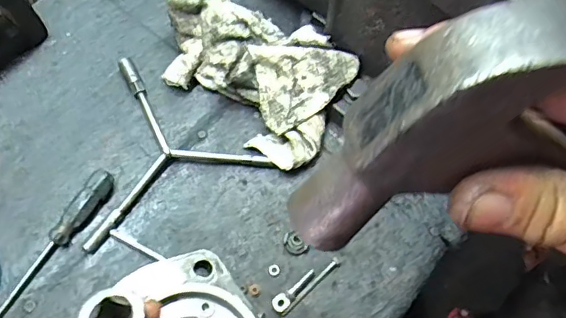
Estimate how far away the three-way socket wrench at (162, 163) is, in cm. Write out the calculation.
Edges: (82, 247), (268, 159)
Real size across the view ≈ 23.3 cm
Size in the image = sqrt((268 - 82)^2 + (247 - 159)^2) = 206 px
Focal length ≈ 500 px
Depth = focal length * real size / size in the image = 500 * 23.3 / 206 = 56.6 cm
